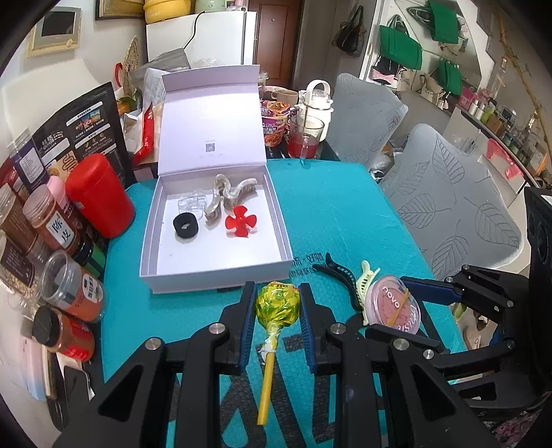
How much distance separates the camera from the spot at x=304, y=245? The range from the camera to the spot at x=304, y=245 is 36.8cm.
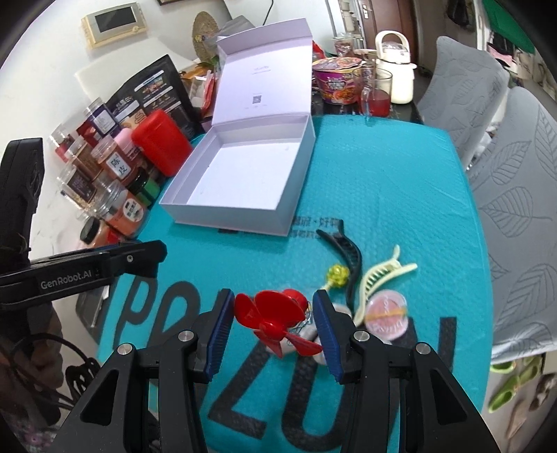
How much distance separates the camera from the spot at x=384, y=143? The range from the camera to the spot at x=384, y=143 is 32.0cm.
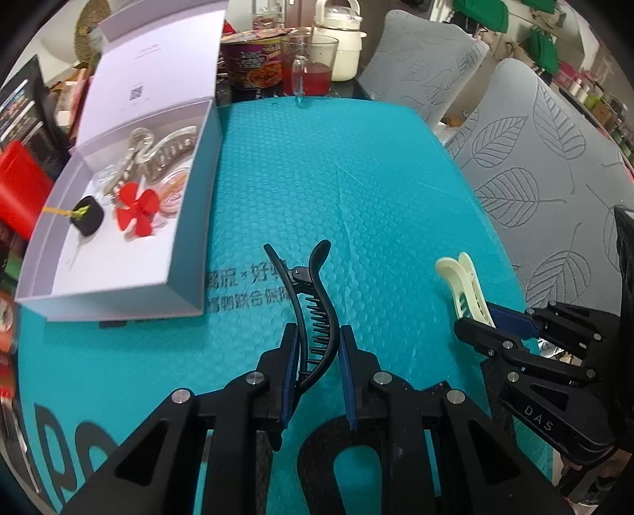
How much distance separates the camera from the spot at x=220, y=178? The range from the camera to the spot at x=220, y=178 is 22.2cm.
